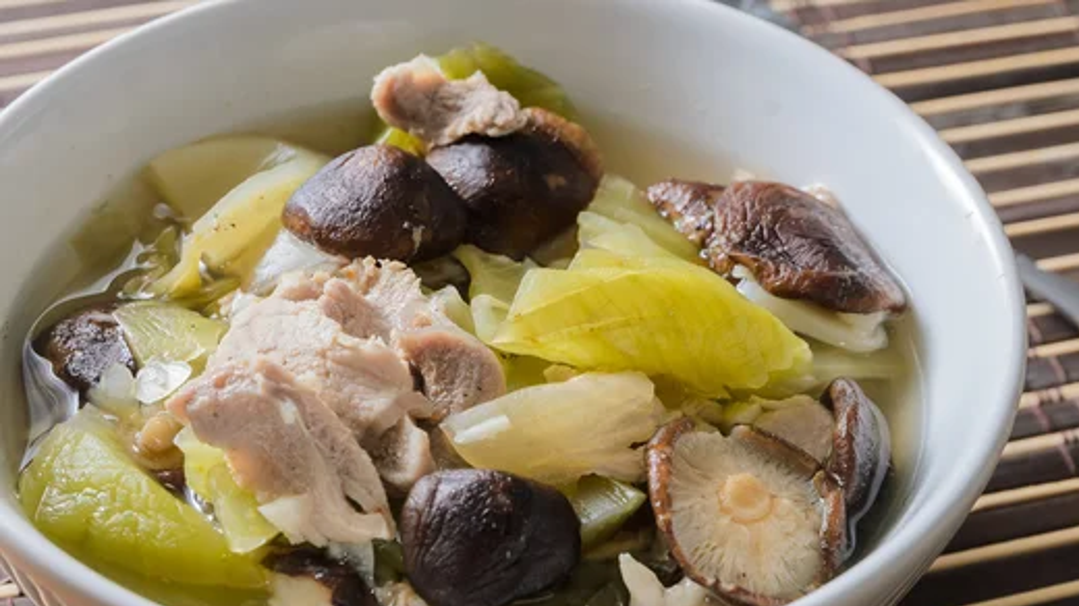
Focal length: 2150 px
What's the actual width across the shiitake mushroom at <743, 513> in centimetres?
=> 3.5
Tell me the distance from the viewpoint to the sliced mushroom at <783, 243>. In centimetres, please.
=> 36.4
Please tell me how long the sliced mushroom at <783, 243> is. In centimetres, please.
=> 4.7
